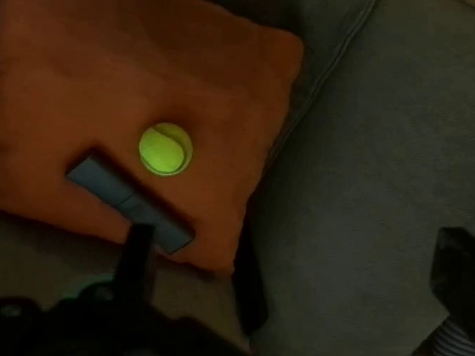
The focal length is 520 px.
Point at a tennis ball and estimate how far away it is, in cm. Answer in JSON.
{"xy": [166, 145], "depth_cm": 59.6}
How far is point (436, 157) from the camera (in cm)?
68.3
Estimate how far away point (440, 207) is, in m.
0.685
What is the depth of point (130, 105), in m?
0.603
